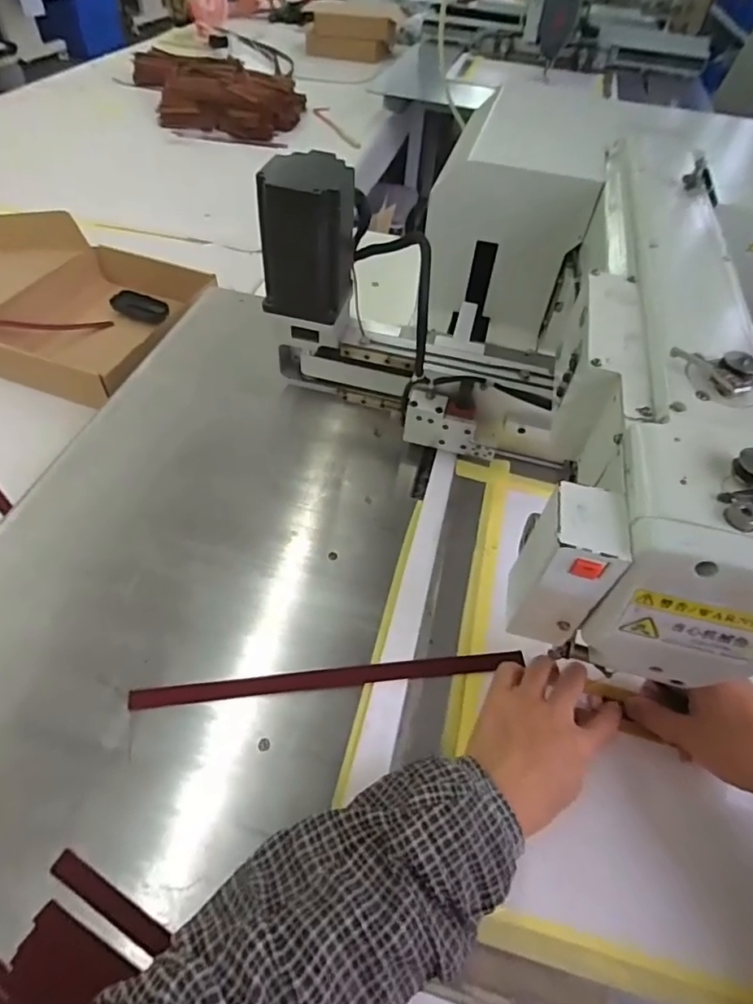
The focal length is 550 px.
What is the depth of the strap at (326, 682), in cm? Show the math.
Edges: (127, 701), (523, 658)
True size ~ 36.0 cm
Size in pixels = sqrt((523 - 127)**2 + (701 - 658)**2) = 398 px
Distance = focal length * true size / size in pixels = 550 * 36.0 / 398 = 49.7 cm
